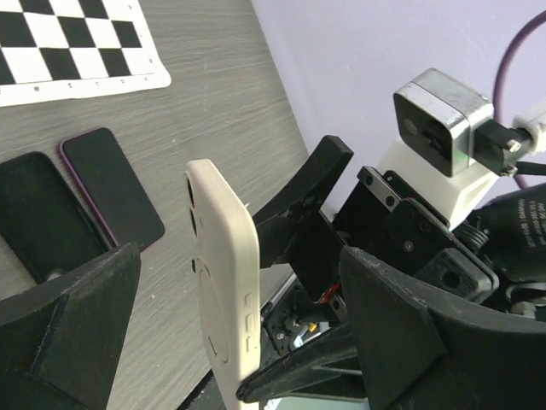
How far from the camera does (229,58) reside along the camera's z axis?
0.656m

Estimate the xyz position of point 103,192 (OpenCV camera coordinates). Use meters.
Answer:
(-0.187, -0.014, 0.391)

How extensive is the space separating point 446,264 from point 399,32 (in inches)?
25.34

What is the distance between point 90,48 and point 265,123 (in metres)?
0.355

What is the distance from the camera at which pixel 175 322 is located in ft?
1.461

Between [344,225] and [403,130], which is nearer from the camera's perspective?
[403,130]

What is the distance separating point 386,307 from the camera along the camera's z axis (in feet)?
0.344

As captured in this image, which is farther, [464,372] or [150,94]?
[150,94]

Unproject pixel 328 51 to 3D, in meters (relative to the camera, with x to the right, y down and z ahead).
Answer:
(0.112, -0.312, 0.759)

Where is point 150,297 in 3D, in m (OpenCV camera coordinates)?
(-0.145, 0.109, 0.423)

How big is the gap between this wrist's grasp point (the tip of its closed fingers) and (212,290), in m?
0.046

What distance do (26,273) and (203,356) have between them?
0.800 ft

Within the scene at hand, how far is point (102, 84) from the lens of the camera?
0.427m

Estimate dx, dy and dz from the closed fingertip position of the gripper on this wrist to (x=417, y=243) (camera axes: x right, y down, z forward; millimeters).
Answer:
(90, 1, 49)

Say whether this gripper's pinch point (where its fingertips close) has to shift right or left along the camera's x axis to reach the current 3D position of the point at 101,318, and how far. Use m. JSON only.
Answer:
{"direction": "left", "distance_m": 0.037}

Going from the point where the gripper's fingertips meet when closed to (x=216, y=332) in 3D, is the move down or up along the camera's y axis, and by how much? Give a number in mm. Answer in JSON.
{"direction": "down", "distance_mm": 50}

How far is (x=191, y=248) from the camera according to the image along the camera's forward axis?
1.614 feet

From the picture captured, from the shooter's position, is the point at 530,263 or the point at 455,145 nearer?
the point at 455,145

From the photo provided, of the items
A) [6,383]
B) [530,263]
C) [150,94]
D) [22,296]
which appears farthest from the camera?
[150,94]

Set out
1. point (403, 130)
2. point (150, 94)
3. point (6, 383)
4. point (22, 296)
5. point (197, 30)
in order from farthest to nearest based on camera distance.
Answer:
point (197, 30)
point (150, 94)
point (403, 130)
point (22, 296)
point (6, 383)

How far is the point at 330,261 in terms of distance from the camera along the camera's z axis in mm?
245

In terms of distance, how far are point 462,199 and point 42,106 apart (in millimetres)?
387

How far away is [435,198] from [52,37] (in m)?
0.417

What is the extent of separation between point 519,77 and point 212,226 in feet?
2.282

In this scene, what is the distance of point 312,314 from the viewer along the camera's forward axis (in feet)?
2.057

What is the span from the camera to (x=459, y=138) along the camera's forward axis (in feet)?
0.557

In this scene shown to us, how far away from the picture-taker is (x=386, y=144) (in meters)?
0.781
